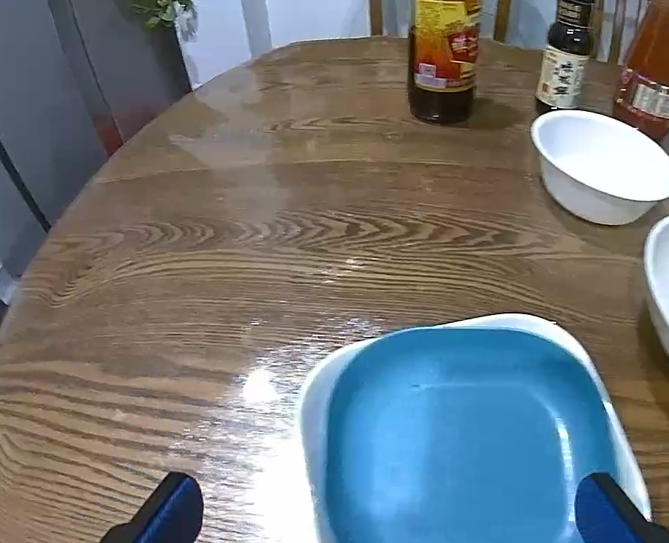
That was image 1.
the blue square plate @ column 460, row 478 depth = 0.175m
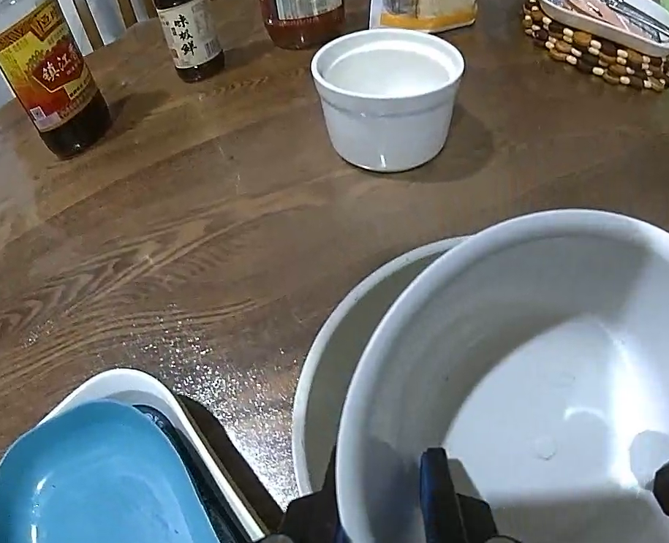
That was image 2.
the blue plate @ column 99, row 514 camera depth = 0.159m
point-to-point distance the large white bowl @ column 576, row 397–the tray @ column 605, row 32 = 0.349m
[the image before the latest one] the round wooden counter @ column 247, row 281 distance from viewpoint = 0.286m
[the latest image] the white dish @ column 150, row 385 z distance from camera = 0.173m
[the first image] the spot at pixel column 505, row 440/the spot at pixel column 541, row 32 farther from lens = The spot at pixel column 541, row 32
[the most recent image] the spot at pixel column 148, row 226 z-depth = 0.263m
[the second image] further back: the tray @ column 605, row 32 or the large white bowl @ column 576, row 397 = The tray
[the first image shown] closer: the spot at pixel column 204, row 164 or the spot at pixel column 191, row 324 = The spot at pixel column 191, row 324
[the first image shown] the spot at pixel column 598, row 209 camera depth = 0.264m
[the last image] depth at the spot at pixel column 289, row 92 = 0.325m
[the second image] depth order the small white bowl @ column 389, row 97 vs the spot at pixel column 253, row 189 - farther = The spot at pixel column 253, row 189
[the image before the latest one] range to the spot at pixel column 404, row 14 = 1.139m
